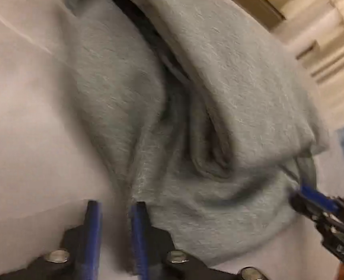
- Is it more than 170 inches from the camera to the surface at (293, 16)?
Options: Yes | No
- No
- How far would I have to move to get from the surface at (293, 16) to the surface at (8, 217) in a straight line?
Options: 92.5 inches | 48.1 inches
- 92.5 inches
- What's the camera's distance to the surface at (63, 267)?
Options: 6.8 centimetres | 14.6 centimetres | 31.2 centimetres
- 6.8 centimetres
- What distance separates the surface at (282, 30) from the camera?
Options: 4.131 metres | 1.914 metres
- 1.914 metres
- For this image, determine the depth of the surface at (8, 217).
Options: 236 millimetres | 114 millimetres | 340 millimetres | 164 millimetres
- 114 millimetres
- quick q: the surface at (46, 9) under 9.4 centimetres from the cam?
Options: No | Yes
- No
